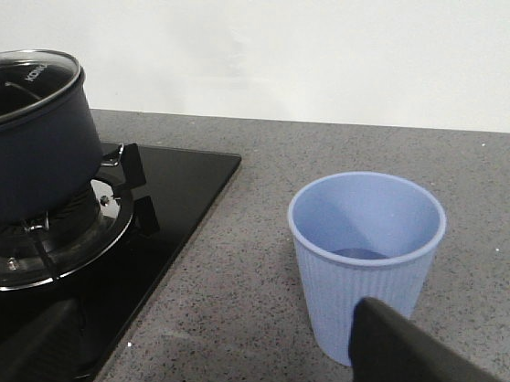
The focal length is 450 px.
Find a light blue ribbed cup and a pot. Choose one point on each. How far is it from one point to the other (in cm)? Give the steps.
Light blue ribbed cup: pixel (368, 228), depth ~ 29.9 cm
Pot: pixel (13, 146), depth ~ 31.4 cm
Gap across the image ~ 25.0 cm
Depth gap = 31.4 - 29.9 = 1.5 cm
Total distance = sqrt(gap across the image**2 + depth gap**2) = sqrt(25.0**2 + 1.5**2) = 25.0 cm
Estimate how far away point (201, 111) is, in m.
0.628
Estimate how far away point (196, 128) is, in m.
0.597
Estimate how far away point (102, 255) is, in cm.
40.2
